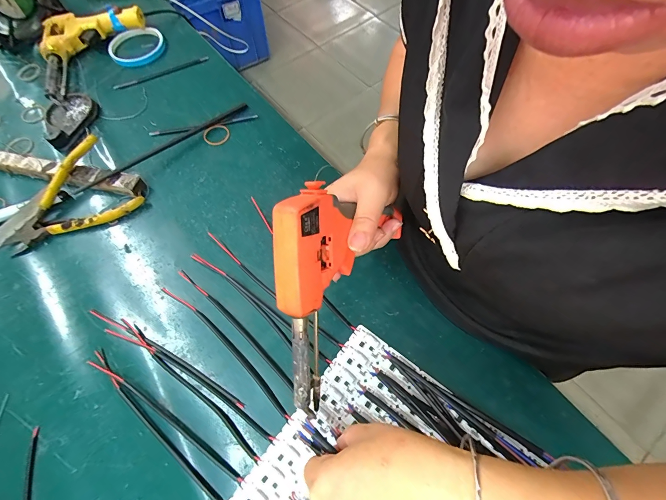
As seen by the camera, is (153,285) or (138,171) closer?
(153,285)

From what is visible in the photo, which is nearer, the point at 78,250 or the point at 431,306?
the point at 431,306

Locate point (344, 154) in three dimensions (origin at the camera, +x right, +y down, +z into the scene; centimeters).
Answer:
(5.1, -41.5, 141.1)

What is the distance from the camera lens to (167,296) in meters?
0.34

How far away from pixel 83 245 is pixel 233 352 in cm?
22.0

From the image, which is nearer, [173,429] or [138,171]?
[173,429]

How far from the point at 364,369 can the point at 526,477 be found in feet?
0.51

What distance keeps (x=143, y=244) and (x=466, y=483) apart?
1.204ft

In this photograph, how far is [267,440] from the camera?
0.28m

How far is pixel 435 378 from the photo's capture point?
30.5 centimetres

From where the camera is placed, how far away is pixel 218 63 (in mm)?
499

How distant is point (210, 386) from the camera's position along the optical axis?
30.4cm

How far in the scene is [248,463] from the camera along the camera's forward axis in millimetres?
277

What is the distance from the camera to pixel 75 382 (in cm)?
30.6

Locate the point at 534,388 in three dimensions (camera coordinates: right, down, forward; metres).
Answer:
(0.184, 0.126, 0.297)

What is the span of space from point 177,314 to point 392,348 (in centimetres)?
22.0

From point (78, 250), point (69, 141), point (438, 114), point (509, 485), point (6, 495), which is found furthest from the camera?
point (69, 141)

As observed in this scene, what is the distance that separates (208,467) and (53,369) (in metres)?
0.18

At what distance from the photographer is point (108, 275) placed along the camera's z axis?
0.35 metres

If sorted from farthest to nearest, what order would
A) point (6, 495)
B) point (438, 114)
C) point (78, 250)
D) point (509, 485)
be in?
point (78, 250) → point (6, 495) → point (438, 114) → point (509, 485)

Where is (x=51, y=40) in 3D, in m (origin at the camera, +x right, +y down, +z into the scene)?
(-0.413, -0.307, 0.476)

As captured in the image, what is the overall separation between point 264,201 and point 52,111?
0.32m

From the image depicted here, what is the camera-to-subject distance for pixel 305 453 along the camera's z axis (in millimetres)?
277
